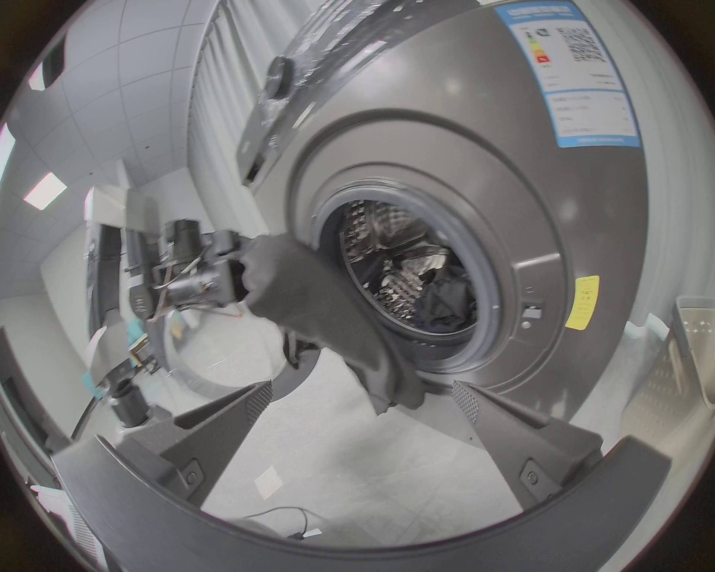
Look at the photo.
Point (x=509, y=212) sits 12.1 centimeters from the camera.
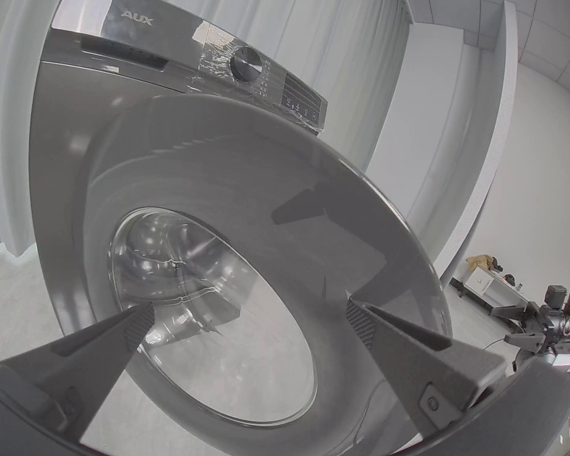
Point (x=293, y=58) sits 90.6 centimeters from the camera.
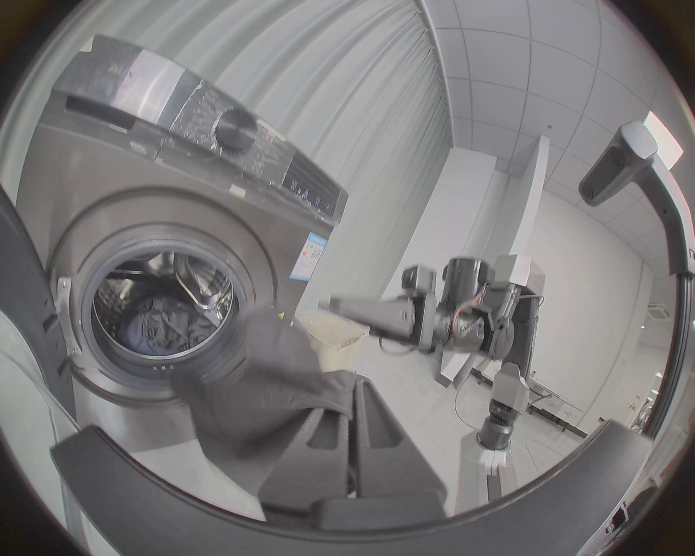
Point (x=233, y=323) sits 37.4 centimeters from the camera.
